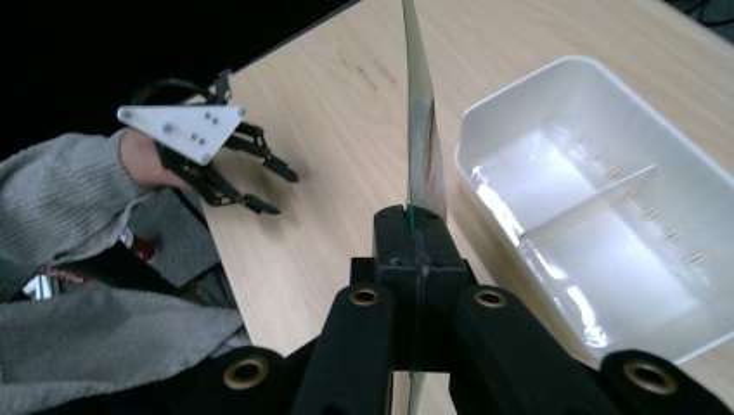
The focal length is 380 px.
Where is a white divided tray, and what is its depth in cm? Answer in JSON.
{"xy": [605, 196], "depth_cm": 32.1}
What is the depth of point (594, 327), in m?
0.323
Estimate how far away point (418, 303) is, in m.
0.080
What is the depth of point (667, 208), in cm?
32.2
